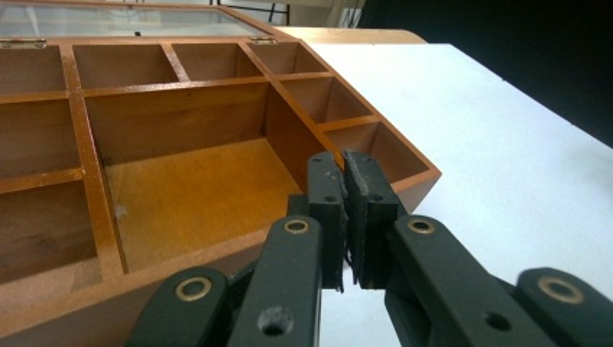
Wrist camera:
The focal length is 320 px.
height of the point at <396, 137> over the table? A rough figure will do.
2 inches.
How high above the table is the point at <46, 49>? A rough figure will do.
2 inches.
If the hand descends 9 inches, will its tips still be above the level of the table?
No.
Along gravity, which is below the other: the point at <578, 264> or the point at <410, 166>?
The point at <578, 264>.
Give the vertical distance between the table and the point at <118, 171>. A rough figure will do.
0 inches.
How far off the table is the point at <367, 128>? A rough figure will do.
2 inches.
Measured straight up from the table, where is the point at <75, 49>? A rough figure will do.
2 inches.
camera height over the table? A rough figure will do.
7 inches.
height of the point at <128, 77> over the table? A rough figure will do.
1 inch.
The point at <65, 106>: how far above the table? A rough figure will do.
2 inches.
